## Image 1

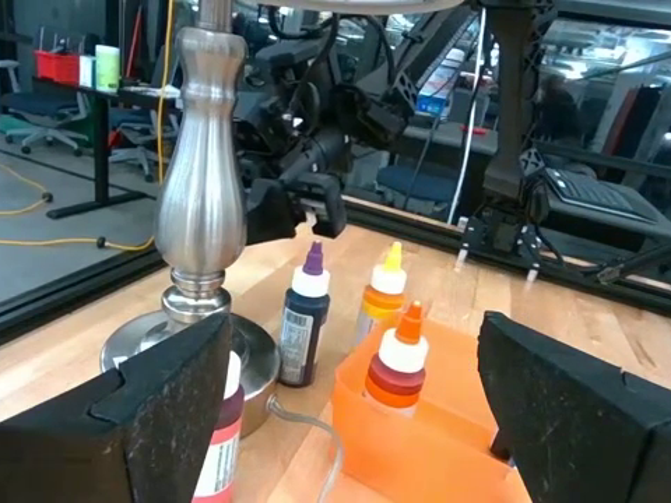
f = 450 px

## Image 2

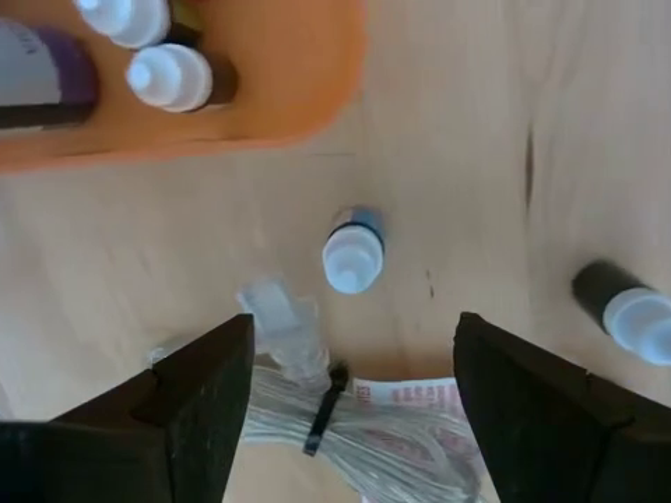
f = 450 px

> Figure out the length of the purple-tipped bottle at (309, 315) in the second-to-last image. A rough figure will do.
5 inches end to end.
